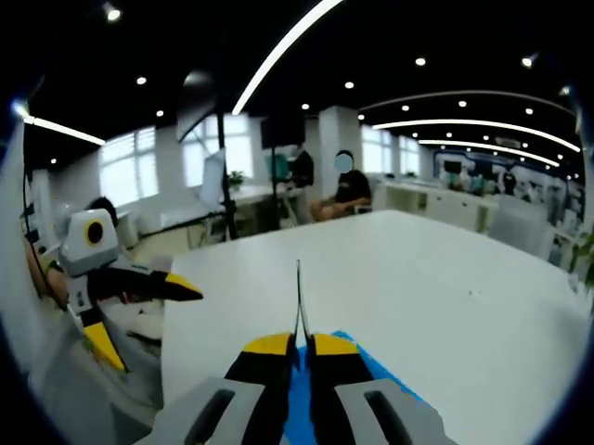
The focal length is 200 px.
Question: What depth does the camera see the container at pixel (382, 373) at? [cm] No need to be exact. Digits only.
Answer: 16

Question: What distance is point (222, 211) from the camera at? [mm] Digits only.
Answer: 729

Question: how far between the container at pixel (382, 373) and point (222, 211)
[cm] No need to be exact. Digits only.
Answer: 73

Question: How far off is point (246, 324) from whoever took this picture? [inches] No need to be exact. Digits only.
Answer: 12

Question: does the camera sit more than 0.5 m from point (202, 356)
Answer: no

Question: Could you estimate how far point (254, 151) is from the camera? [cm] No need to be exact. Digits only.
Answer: 392

